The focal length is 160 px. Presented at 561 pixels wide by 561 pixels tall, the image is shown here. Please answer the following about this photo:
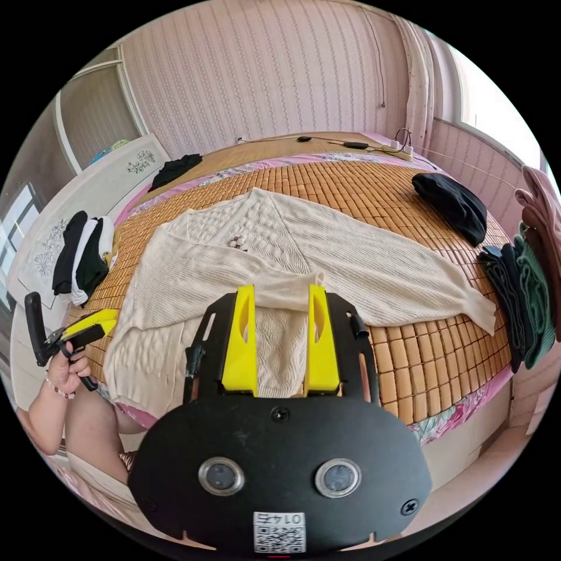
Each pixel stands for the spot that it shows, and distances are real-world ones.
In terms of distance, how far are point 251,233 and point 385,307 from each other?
35.7 cm

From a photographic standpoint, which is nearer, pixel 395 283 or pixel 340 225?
pixel 395 283

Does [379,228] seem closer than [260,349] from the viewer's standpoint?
No

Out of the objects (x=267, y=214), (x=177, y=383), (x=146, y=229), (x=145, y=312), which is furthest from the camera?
(x=146, y=229)

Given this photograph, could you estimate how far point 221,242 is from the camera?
420mm

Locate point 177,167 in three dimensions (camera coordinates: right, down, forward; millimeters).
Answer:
(-1004, -1144, 1146)

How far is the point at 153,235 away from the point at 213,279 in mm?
380

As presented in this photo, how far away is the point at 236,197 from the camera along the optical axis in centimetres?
54.5

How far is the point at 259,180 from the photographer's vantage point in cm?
62.4

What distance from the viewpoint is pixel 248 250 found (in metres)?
0.379

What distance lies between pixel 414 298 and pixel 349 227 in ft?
0.759

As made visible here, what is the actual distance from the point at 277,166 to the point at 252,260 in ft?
2.154

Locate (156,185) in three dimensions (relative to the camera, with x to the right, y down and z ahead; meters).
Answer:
(-1.138, -0.914, 1.065)

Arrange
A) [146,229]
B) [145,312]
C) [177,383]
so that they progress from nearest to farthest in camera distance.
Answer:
[177,383] → [145,312] → [146,229]

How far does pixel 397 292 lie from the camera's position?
262mm

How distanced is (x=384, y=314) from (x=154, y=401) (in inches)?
17.70

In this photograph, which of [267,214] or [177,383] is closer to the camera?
[177,383]

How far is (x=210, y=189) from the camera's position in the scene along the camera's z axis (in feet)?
2.278

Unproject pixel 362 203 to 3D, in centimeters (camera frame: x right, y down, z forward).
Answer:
(25.1, -25.6, 43.6)

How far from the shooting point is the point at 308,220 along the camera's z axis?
0.408 metres

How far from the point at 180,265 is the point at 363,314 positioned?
43.6cm

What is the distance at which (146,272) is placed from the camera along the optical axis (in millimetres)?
398

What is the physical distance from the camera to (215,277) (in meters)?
0.344
